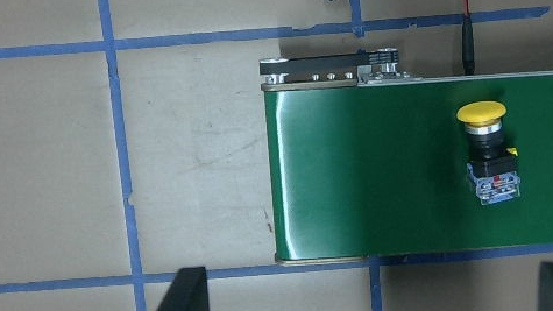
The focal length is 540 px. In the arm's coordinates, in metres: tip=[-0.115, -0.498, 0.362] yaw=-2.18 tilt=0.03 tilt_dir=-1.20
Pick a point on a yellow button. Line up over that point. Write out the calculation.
Yellow button: at (477, 114)
Spot straight below the gripper: (338, 120)
Offset right in the picture ≈ 0.116 m
Offset up in the picture ≈ 0.004 m
Picture right, in the arm's axes = (cos(yaw), sin(yaw)) = (cos(-2.18), sin(-2.18)) = (-0.572, -0.820)
Picture up, in the arm's axes = (-sin(yaw), cos(yaw)) = (0.820, -0.572)
Move = offset right × picture right + offset up × picture up = 0.116 × (-0.572, -0.820) + 0.004 × (0.820, -0.572) = (-0.063, -0.097) m
Target = tip + move = (-0.115, -0.498) + (-0.063, -0.097) = (-0.178, -0.595) m
Distance to move = √((-0.063)² + (-0.097)²) = 0.116 m
Already lined up (within 0.02 m)? 0.116 ≥ 0.02, so no
